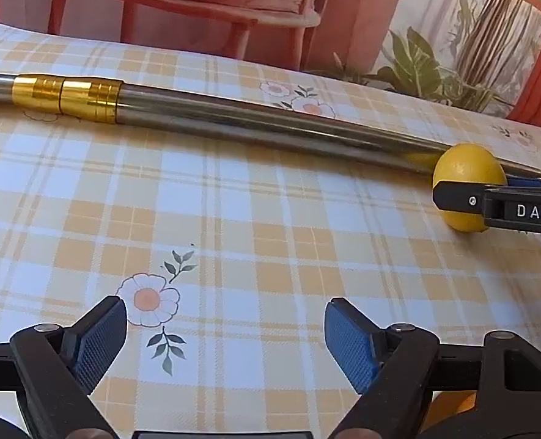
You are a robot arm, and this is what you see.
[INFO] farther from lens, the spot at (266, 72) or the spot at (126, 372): spot at (266, 72)
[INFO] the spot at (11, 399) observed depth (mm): 154
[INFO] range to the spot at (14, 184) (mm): 240
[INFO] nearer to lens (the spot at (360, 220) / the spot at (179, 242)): spot at (179, 242)
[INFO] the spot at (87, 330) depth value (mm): 104
